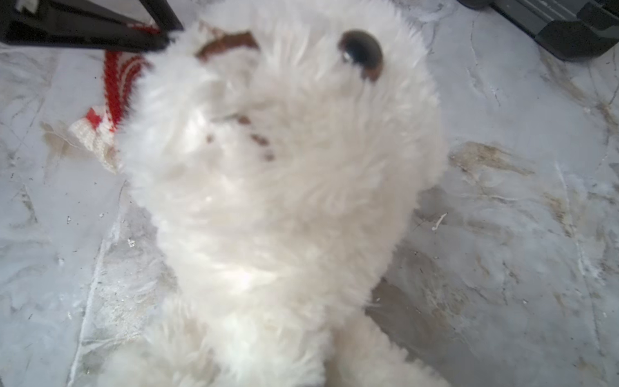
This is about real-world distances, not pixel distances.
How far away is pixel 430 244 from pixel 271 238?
190mm

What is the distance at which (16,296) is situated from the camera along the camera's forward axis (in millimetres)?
170

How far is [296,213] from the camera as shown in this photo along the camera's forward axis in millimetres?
63

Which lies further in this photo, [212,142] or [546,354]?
[546,354]

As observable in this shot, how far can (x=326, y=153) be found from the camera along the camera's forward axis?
0.07 meters

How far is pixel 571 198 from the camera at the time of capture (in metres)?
0.25

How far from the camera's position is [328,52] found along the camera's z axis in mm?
72

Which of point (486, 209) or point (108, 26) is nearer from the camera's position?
point (108, 26)

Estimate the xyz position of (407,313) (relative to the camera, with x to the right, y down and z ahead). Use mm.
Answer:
(66, 79, 201)

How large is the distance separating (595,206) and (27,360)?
43.4 cm

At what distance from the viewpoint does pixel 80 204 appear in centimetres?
19.9

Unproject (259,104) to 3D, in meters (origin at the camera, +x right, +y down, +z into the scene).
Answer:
(-0.012, -0.019, 0.062)

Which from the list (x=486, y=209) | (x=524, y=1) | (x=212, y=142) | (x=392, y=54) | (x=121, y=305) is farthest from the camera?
(x=524, y=1)

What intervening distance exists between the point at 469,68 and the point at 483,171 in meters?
0.10

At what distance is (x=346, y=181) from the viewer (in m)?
0.07

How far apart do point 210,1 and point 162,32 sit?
0.647 ft

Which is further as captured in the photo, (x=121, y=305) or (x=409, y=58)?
(x=121, y=305)

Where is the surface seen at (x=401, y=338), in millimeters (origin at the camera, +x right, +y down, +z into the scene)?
(61, 93, 194)

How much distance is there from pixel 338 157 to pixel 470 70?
0.28 meters

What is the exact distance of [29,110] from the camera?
0.23 meters

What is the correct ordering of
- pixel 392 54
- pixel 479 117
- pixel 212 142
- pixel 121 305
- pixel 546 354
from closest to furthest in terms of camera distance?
pixel 212 142, pixel 392 54, pixel 121 305, pixel 546 354, pixel 479 117

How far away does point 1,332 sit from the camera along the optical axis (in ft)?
0.53

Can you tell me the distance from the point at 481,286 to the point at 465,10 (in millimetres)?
268
